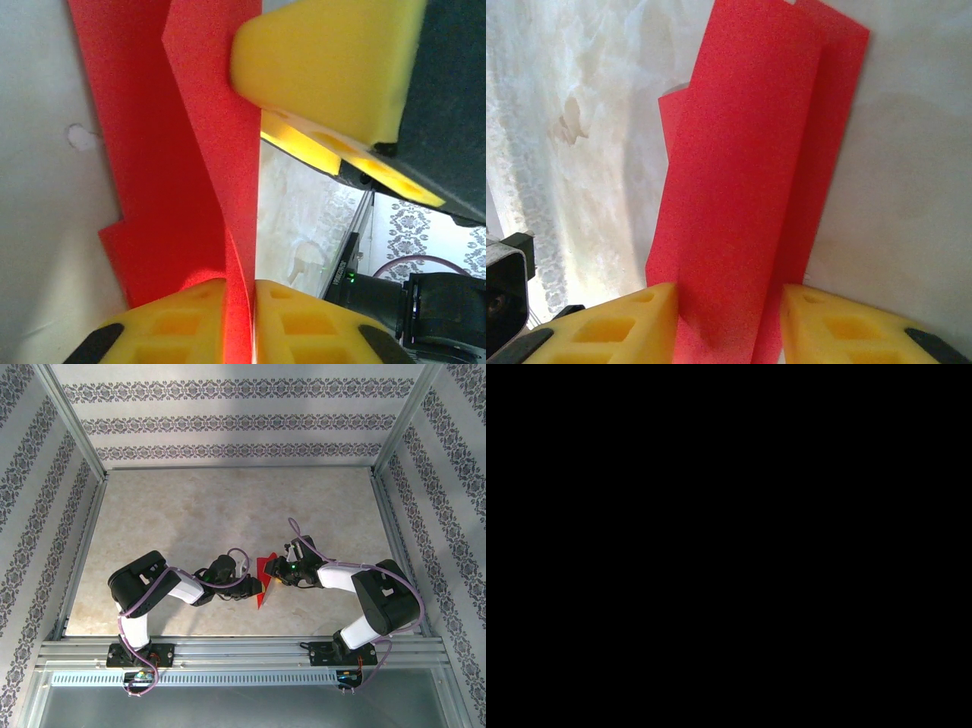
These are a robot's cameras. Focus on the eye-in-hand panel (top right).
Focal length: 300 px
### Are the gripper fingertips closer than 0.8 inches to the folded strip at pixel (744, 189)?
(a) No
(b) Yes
a

